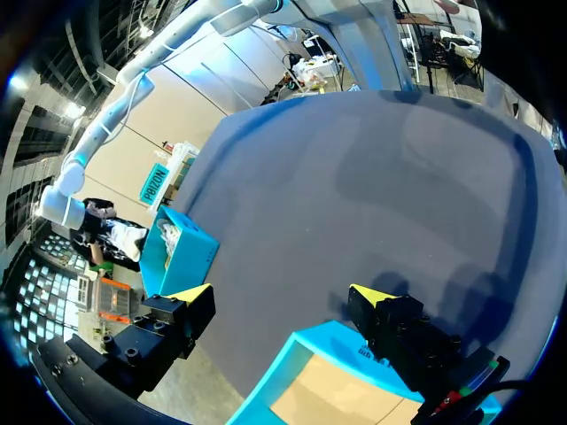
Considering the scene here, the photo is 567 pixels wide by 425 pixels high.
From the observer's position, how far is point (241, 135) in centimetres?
79.4

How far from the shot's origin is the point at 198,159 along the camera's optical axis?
3.336ft

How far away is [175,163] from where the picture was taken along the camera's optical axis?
1.563 m

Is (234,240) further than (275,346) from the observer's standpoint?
Yes

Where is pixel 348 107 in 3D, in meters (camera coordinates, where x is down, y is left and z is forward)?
(-0.337, -0.206, 0.480)

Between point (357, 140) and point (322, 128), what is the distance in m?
0.133

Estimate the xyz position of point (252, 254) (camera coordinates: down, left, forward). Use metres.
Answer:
(0.098, 0.078, 0.479)

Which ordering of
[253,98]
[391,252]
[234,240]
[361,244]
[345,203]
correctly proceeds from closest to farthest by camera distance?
[391,252] < [361,244] < [345,203] < [234,240] < [253,98]

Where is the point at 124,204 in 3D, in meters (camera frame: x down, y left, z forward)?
(-0.156, 2.045, 1.795)

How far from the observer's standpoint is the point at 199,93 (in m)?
1.737

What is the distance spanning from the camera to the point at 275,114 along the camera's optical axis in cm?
69.6

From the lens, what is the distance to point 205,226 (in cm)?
66.2

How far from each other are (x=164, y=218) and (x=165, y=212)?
0.98 inches

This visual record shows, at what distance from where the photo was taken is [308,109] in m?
0.583

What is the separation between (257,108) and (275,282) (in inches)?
32.34

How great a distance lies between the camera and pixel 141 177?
1825 millimetres

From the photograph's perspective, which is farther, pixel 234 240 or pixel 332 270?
pixel 234 240

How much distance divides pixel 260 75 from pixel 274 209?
8.653ft

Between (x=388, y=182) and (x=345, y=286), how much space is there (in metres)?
0.227

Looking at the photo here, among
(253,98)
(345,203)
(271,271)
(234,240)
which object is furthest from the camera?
(253,98)

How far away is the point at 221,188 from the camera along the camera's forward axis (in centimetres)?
69.7

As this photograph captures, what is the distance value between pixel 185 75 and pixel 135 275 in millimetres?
3907

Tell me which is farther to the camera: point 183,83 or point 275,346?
point 183,83
